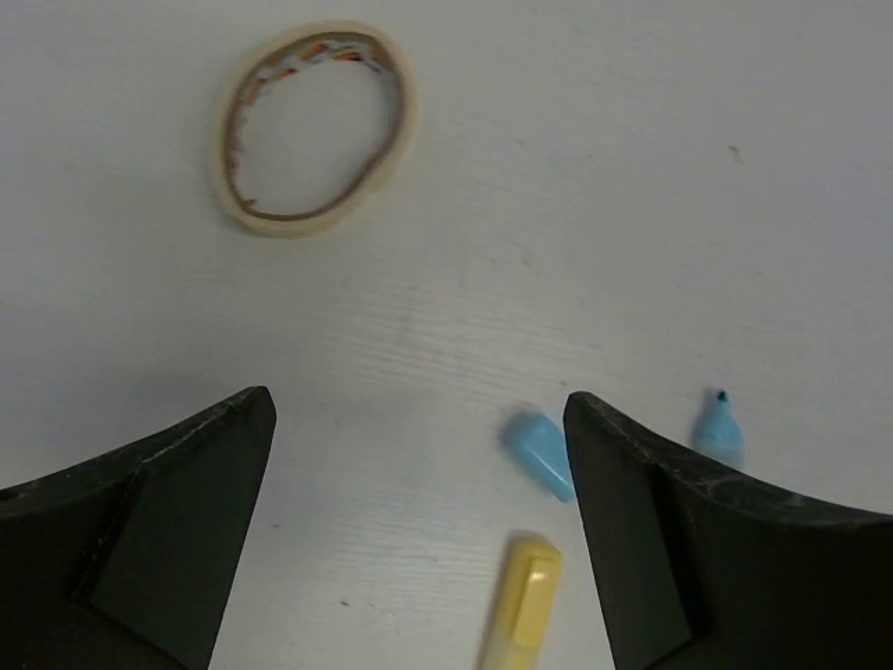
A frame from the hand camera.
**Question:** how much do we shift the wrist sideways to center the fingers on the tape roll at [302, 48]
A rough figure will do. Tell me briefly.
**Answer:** Should be 6 centimetres left.

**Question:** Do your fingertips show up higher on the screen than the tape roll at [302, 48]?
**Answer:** No.

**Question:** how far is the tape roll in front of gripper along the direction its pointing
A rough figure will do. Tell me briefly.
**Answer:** 17 centimetres more.

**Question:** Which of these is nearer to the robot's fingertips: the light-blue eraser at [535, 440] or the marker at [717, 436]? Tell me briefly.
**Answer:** Nearer: the light-blue eraser

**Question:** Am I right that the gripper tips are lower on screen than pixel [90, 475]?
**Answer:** No.

